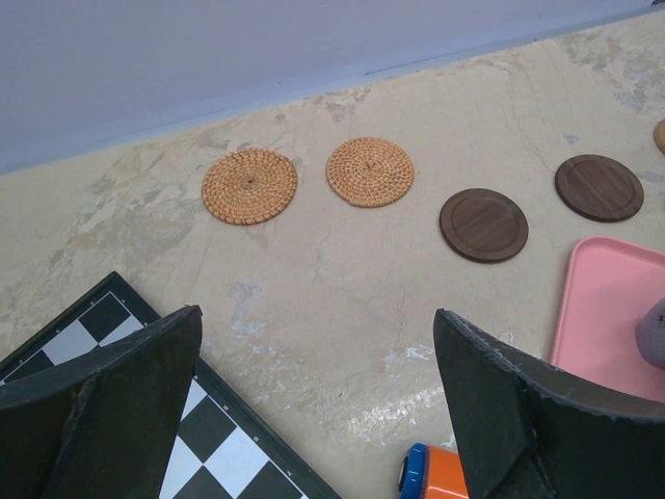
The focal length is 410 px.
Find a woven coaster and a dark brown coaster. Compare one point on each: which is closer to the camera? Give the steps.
Woven coaster: pixel (368, 171), depth ≈ 45.8 cm
Dark brown coaster: pixel (483, 226), depth ≈ 41.5 cm
Compare the depths: 41.5 < 45.8
Closer: dark brown coaster
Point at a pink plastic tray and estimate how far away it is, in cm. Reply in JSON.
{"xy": [615, 281], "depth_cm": 38.6}
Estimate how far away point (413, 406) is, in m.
0.34
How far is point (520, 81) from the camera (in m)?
0.53
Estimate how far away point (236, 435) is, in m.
0.31
